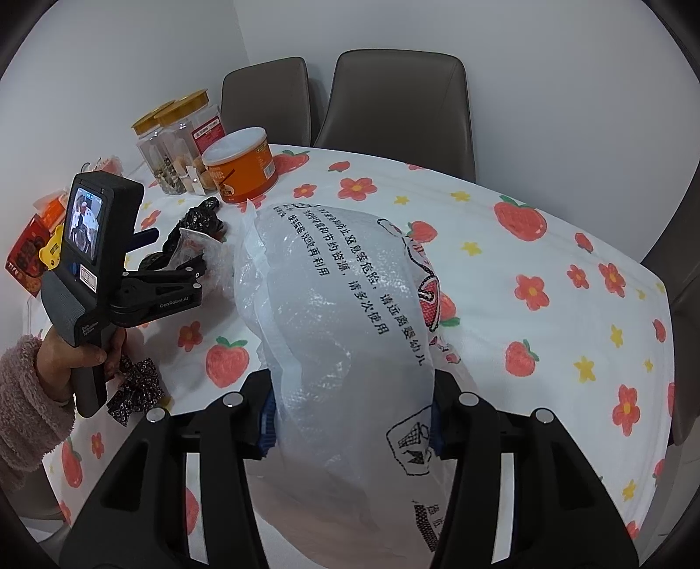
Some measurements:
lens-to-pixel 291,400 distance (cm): 8.0
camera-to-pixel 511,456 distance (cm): 14.9
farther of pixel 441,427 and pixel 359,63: pixel 359,63
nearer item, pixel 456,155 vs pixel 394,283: pixel 394,283
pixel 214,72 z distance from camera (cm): 70.7
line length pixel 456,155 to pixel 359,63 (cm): 39.5
